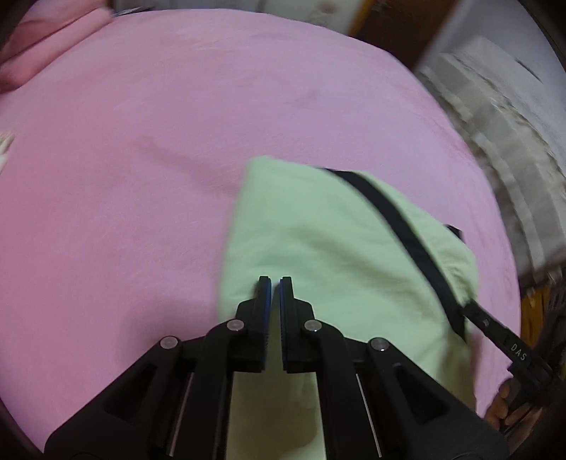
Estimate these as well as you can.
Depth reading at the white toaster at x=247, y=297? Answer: can't see any white toaster
Point to a light green garment, then give the depth in inches. Answer: x=328, y=247, 5.3 in
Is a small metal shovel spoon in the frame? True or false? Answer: false
